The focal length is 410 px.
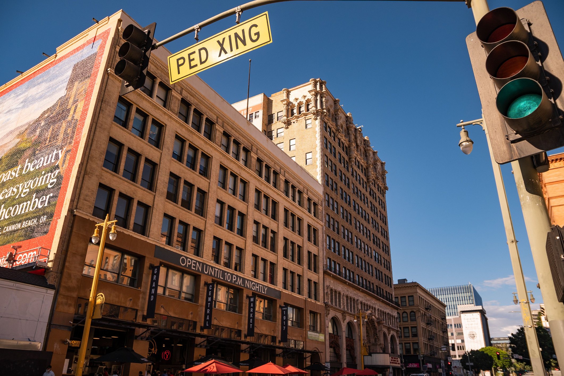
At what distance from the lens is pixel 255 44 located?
267 inches

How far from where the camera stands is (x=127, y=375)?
2350cm

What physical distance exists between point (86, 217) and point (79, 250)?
1963 mm

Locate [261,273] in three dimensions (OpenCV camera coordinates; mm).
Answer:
(-1984, 8259, 39969)

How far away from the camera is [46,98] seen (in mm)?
31078

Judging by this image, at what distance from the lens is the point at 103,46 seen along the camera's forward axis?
29.1m

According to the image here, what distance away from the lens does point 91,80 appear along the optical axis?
91.5 ft

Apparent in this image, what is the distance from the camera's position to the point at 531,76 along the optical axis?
3088 millimetres

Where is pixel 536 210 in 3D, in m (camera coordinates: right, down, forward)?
(2.00, 0.18, 3.24)

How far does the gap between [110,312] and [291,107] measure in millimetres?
47015

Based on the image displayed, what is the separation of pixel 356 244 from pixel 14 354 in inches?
2133

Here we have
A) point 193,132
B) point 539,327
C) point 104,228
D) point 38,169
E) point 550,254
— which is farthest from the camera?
point 539,327

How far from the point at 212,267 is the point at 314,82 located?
1590 inches

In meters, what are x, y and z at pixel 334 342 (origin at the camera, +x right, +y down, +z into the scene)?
(6.59, 19.23, 51.38)

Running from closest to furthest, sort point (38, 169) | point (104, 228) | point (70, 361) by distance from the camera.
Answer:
point (104, 228) → point (70, 361) → point (38, 169)

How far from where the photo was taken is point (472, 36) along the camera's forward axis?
3.88 m

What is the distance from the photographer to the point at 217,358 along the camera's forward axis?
1209 inches

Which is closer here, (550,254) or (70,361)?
(550,254)

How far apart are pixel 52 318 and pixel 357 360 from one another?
45.2m

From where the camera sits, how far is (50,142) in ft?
92.2

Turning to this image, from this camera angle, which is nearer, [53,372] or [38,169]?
[53,372]

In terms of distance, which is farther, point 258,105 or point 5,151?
point 258,105

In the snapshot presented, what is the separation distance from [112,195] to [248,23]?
22.1 m
